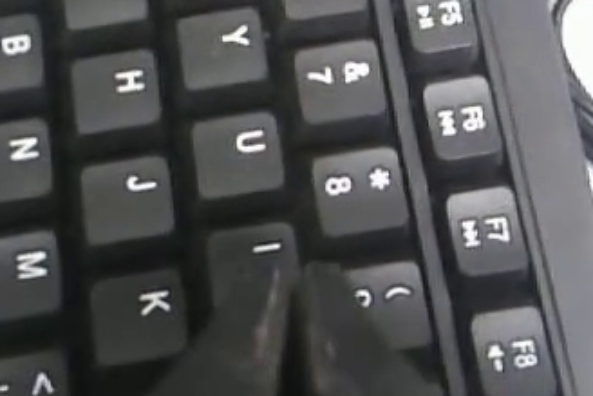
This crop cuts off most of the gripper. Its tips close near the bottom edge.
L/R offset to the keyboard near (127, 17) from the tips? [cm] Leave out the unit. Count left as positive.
2.7
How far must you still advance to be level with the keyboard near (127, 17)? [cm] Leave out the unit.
4.9
